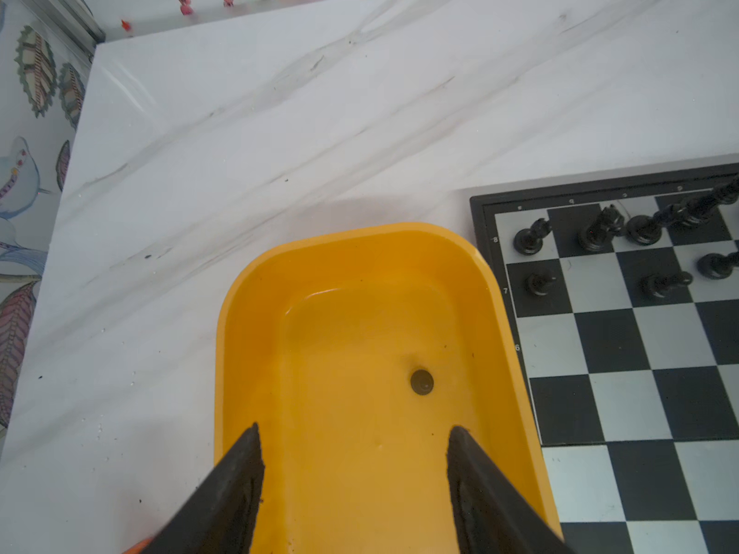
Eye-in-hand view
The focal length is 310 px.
distance, fingertips to the yellow tray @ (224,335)	11.5 centimetres
fingertips to the board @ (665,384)	20.8 centimetres
